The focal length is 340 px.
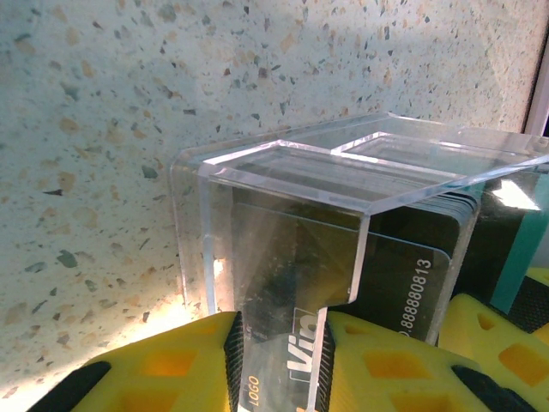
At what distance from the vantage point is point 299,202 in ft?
0.257

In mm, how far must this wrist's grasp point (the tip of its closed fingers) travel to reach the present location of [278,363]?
16

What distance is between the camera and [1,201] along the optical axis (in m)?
0.063

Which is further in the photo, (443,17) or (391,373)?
(443,17)

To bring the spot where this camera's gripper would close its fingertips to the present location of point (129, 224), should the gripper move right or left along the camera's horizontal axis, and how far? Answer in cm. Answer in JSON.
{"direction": "left", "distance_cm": 3.7}

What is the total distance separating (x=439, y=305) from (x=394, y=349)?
0.66 inches

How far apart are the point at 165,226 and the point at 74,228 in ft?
0.070

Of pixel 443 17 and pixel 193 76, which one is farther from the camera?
pixel 443 17

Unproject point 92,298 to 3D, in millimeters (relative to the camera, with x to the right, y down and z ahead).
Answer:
(-45, 23, 82)

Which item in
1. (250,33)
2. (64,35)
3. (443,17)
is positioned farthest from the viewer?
(443,17)

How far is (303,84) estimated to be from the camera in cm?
10.3

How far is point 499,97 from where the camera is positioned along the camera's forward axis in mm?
221

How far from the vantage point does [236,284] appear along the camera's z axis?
10.1 centimetres

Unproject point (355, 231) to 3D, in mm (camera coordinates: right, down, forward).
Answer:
(18, 6, 75)

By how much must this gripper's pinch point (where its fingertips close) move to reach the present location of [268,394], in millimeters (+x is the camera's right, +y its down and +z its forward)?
(-3, 27, 15)

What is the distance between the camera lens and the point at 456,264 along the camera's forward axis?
7.3 cm

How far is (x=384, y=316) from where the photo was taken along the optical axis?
0.082 m

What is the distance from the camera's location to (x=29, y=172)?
0.064 metres

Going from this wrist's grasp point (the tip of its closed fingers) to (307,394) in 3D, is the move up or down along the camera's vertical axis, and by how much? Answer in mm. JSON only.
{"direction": "down", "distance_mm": 22}

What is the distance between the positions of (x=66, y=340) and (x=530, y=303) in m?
0.142

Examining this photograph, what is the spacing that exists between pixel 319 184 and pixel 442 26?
0.115 metres

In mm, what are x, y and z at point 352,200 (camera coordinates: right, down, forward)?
(17, -1, 73)

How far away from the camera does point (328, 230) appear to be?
0.078 meters

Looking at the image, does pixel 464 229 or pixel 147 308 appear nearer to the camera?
pixel 464 229

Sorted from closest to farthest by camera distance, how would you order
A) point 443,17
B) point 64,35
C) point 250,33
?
1. point 64,35
2. point 250,33
3. point 443,17

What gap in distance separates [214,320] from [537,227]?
95 millimetres
